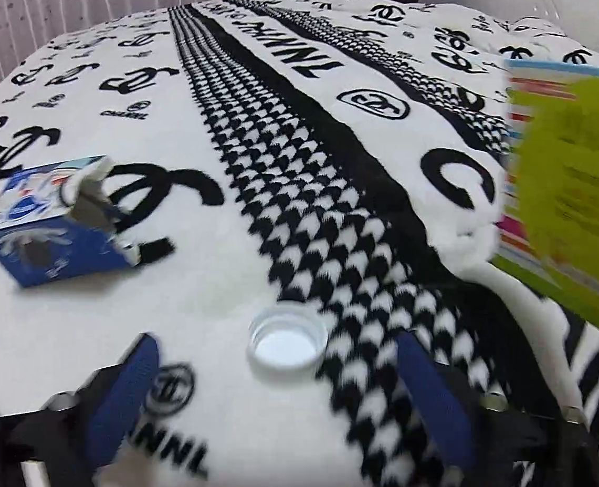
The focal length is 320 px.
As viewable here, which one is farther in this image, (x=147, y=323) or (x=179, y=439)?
(x=147, y=323)

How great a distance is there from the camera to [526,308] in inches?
5.48

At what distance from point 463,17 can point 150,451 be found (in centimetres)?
115.1

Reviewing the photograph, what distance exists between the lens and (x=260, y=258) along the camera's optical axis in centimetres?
16.1

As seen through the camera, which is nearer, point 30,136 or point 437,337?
point 437,337

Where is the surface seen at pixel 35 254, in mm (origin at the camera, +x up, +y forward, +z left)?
(-5, 122, 131)

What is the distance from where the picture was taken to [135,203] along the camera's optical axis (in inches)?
7.30

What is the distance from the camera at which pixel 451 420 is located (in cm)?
7.4

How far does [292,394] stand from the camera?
11.7 centimetres

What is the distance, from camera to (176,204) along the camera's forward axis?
0.185 meters

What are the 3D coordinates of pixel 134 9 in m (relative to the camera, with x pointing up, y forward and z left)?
(1.375, 1.332, 0.928)

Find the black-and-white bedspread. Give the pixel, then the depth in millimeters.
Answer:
[226,278], 152 millimeters

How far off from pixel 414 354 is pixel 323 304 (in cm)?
5.3

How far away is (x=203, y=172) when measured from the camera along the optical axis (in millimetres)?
208

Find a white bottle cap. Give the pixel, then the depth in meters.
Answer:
(287, 343), 0.131 meters

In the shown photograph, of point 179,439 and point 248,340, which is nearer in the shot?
point 179,439

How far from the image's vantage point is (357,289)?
152 mm

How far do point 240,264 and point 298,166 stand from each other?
3.49 inches

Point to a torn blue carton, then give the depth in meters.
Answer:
[55,225], 0.113 meters

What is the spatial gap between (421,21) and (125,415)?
38.57 inches
